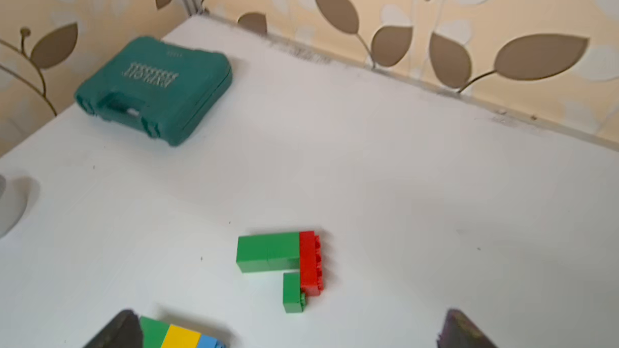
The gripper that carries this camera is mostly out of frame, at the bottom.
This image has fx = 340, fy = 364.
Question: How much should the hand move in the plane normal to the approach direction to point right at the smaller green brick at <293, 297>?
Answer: right 5 mm, then down 232 mm

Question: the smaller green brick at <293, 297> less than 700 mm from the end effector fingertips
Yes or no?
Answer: yes

